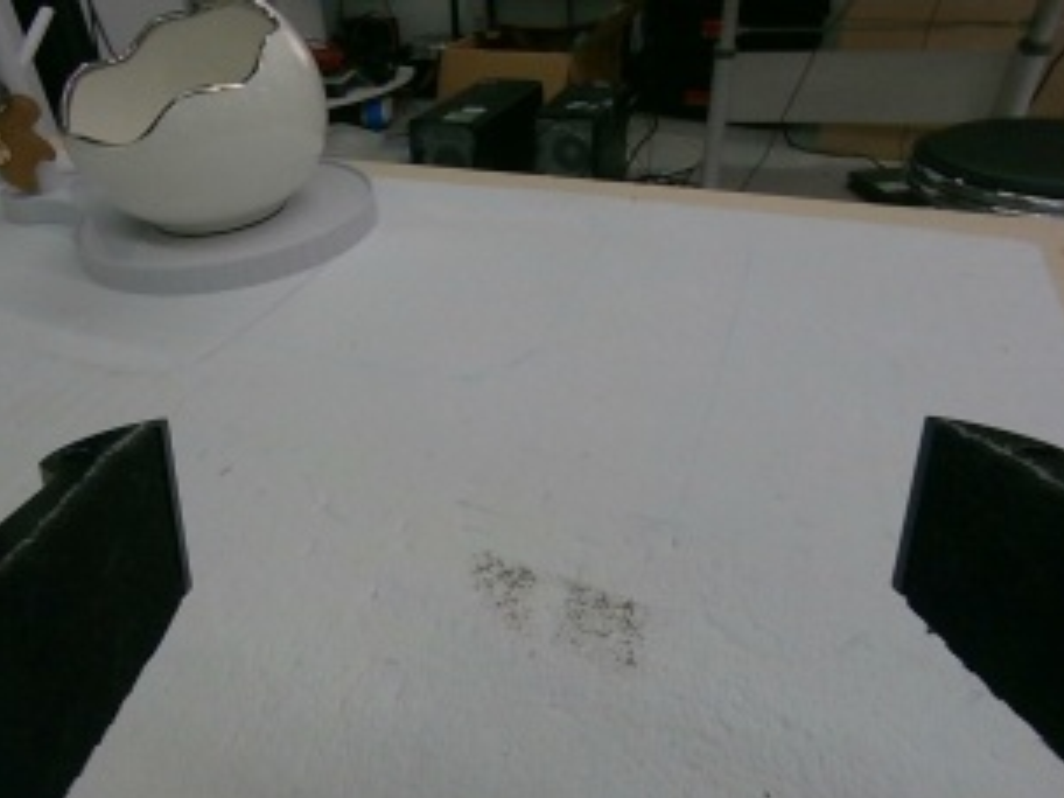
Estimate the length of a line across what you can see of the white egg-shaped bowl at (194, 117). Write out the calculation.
True size ≈ 12.6 cm
Opposite edges: (84, 181), (313, 67)
Size in the image = √((313 − 84)² + (181 − 67)²) = 256 px
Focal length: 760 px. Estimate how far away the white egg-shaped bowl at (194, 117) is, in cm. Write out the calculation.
Depth = focal length × true size ÷ size in the image = 760 × 12.6 ÷ 256 = 37.4 cm
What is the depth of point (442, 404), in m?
0.29
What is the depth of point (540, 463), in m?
0.26
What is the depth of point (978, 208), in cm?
94.0
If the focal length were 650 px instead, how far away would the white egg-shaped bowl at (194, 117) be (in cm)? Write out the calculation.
Depth = focal length × true size ÷ size in the image = 650 × 12.6 ÷ 256 = 32.0 cm
